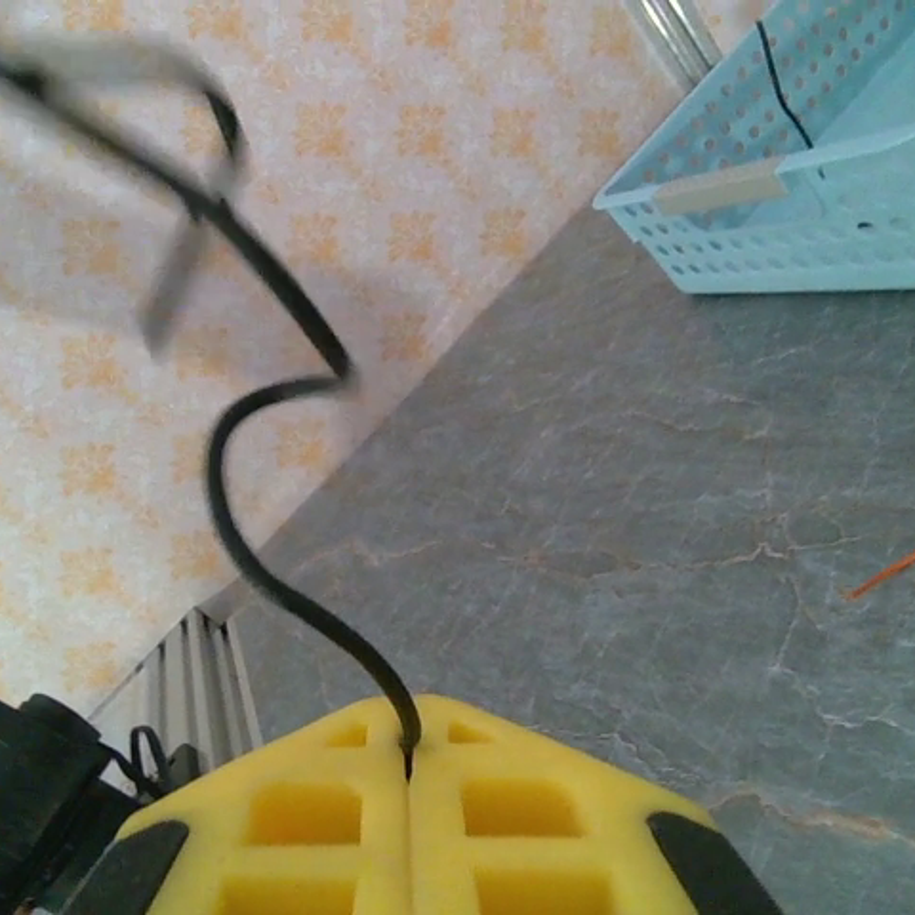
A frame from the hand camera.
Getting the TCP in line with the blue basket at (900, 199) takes 18.5 cm to the right and 3.6 cm up.
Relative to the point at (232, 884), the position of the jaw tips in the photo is higher.
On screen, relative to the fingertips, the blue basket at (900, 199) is higher.
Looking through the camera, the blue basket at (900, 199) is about 27.9 cm away.
